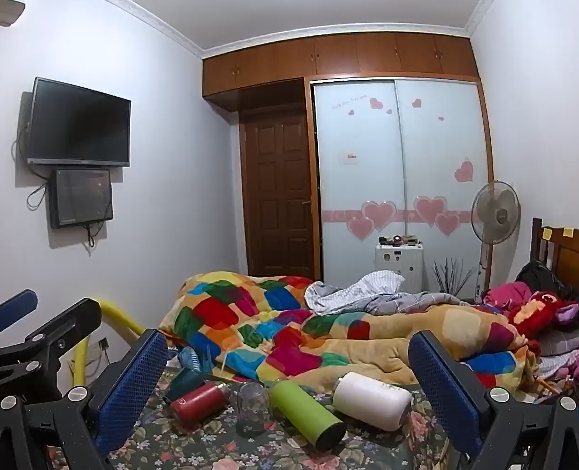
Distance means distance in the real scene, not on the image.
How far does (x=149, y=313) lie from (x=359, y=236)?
5.701 feet

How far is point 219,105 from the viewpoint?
2.814 m

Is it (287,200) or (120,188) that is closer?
(120,188)

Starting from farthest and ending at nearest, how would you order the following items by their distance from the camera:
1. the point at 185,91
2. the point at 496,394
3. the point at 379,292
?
the point at 185,91 > the point at 379,292 > the point at 496,394

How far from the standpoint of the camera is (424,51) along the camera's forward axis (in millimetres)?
1932

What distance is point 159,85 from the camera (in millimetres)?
1857

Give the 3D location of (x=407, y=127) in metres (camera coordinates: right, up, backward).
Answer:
(0.969, 0.891, -2.112)

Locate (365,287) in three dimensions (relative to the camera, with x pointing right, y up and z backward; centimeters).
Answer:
(33.5, -22.8, -121.4)

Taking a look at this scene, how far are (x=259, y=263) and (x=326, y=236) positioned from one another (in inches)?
43.52

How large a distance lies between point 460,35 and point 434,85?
679mm

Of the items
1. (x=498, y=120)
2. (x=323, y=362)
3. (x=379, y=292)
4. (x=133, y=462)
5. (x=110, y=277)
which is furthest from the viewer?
(x=498, y=120)

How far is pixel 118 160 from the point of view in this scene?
4.764 ft

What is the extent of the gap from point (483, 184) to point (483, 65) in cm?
105.0

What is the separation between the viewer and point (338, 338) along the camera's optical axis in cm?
96.1

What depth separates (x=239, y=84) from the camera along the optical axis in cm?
240.0

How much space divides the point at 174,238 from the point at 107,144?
0.978 meters

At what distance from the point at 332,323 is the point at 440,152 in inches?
71.49

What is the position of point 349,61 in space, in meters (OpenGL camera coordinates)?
(0.516, 1.505, -2.122)

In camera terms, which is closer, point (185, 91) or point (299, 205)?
point (185, 91)

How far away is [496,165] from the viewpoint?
1.853 meters

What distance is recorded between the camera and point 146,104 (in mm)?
1752

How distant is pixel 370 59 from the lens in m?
2.073

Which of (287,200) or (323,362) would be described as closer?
(323,362)
